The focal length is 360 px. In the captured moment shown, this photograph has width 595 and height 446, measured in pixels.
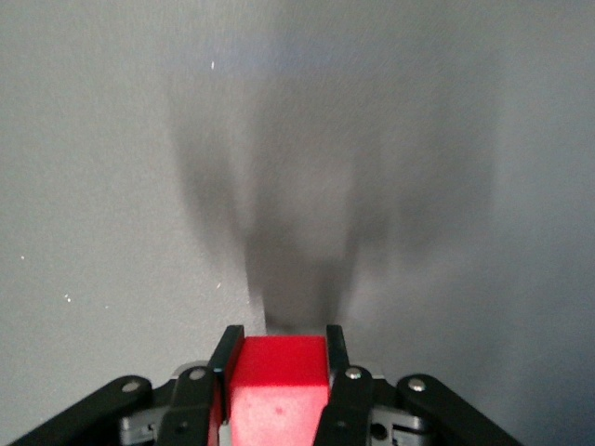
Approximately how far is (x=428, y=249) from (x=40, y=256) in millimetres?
182

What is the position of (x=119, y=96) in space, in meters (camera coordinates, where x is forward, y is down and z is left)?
(0.148, -0.053, 0.075)

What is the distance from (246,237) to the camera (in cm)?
16.5

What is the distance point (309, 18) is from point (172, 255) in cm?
11.8

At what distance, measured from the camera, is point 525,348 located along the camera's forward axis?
183 mm

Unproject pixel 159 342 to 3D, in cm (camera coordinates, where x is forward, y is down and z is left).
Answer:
(18.0, 5.9, 7.1)

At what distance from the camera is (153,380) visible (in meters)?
0.186

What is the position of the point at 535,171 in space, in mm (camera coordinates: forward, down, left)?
(158, -24, -104)

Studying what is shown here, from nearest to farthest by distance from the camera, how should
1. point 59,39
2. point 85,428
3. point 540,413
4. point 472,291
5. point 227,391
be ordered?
point 85,428, point 227,391, point 59,39, point 472,291, point 540,413

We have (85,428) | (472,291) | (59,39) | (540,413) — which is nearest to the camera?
(85,428)

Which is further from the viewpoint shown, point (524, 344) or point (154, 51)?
point (524, 344)

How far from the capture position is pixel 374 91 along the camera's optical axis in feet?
0.488

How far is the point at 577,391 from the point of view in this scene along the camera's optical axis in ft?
0.626

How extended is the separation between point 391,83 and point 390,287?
0.093 metres

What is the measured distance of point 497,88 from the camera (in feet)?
0.489

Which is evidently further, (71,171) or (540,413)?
(540,413)

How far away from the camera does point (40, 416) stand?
191 mm

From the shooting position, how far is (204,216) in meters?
0.163

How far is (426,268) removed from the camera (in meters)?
0.171

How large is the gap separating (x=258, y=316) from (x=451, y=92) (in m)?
0.133

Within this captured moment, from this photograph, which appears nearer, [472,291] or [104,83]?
[104,83]

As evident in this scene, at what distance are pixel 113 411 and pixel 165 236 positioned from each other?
0.268 ft
